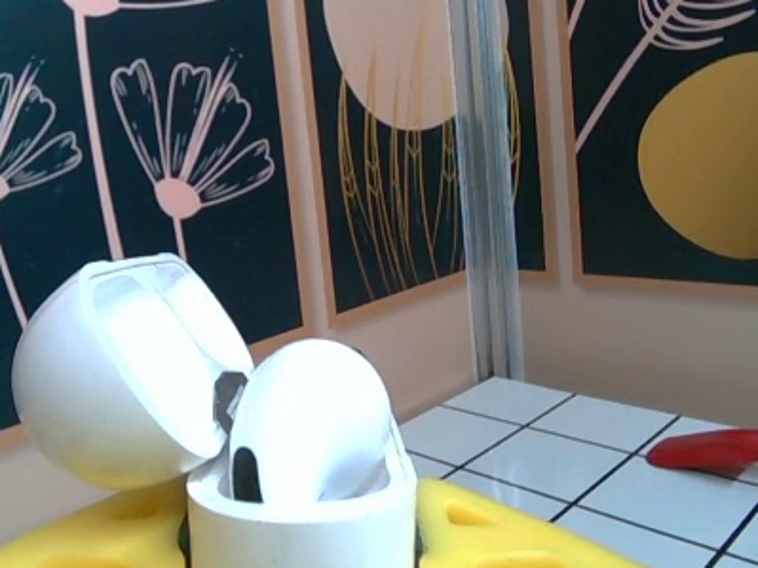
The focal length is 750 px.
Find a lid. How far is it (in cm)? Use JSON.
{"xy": [122, 354], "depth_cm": 7.3}
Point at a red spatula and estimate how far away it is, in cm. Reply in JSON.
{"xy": [722, 449], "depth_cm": 56.0}
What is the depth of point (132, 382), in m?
0.072
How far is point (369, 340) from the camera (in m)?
0.747
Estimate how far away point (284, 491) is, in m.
0.069
